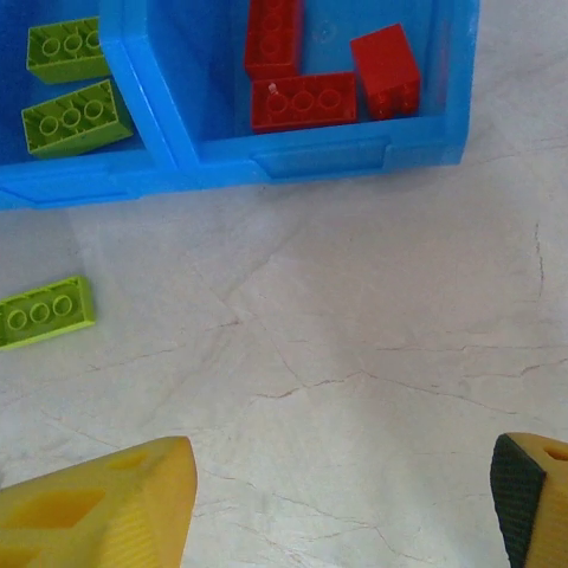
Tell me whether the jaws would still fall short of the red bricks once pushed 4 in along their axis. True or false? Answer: true
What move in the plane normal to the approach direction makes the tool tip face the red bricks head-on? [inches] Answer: 0.9 in to the left and 1.9 in up
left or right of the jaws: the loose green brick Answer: left
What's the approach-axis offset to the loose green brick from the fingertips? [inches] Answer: 7.5 in
